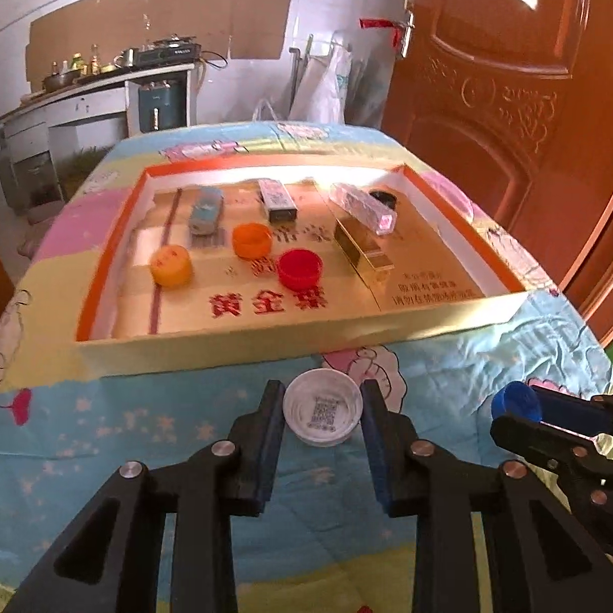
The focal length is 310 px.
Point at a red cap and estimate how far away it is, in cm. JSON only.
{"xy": [299, 269], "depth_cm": 21.2}
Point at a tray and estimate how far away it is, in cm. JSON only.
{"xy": [277, 348], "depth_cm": 16.2}
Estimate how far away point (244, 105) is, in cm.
161.2
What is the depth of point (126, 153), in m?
0.379
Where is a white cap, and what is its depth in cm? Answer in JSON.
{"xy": [323, 413], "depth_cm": 11.7}
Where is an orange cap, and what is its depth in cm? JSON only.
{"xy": [251, 240], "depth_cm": 21.7}
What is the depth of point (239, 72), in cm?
144.7
